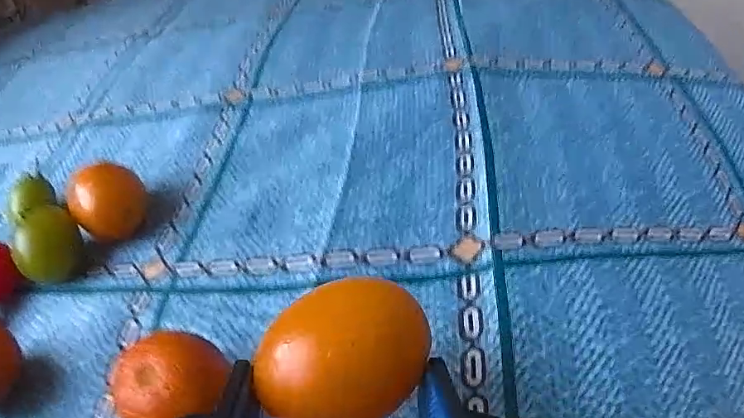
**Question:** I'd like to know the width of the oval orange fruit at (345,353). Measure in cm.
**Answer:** ~4.3cm

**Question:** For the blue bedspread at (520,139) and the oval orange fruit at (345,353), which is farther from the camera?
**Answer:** the blue bedspread

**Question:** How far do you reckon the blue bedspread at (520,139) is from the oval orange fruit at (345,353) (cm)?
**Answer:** ~15.5cm

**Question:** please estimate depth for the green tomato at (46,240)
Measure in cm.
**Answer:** ~19.3cm

